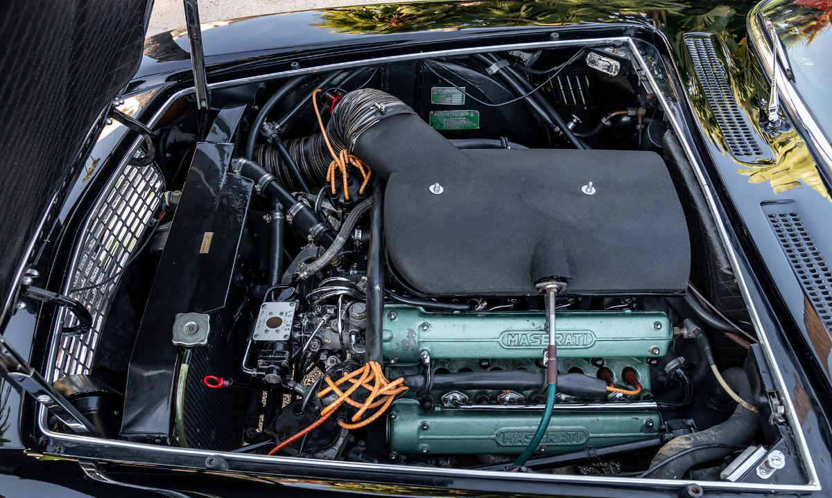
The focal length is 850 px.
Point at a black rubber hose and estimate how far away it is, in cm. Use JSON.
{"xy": [509, 381], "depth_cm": 157.4}
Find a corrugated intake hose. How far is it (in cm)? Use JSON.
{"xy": [337, 131], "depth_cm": 180.9}
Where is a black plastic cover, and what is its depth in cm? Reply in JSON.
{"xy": [525, 217], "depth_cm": 158.9}
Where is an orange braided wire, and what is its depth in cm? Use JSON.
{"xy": [344, 397], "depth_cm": 150.2}
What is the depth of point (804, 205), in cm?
158.5
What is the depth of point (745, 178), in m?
1.635
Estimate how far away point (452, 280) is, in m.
1.528
